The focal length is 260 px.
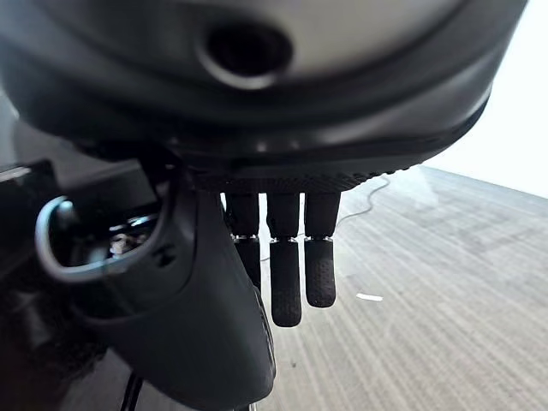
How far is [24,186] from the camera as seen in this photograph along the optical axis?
58 mm

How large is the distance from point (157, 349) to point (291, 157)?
0.062m

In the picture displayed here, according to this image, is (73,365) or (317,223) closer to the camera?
(73,365)

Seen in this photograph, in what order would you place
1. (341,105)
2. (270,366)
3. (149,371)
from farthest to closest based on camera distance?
(270,366)
(149,371)
(341,105)

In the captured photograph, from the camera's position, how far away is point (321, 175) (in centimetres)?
6.8

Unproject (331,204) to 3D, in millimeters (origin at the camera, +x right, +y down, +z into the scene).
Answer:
(30, -5, 131)

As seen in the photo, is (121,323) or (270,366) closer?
(121,323)

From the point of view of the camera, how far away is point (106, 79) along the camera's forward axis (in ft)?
0.151

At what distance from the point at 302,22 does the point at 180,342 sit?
0.263 feet

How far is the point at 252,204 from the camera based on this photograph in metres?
0.132

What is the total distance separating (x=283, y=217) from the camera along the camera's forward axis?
0.135 metres

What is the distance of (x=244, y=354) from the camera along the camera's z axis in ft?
0.287

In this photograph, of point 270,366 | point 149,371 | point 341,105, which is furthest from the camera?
point 270,366

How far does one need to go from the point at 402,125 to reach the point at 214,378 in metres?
0.091

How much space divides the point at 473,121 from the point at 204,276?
0.258ft

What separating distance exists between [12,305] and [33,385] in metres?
0.025

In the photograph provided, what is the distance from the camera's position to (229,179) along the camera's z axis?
6.5 cm

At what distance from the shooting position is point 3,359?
61 millimetres

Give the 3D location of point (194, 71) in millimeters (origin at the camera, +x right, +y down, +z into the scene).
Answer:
(-14, -26, 46)

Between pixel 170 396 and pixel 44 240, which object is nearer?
pixel 44 240

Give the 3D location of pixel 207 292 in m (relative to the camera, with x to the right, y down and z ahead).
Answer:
(-0.018, 0.021, 0.071)

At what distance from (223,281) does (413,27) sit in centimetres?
7.1

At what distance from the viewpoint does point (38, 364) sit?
0.067 metres
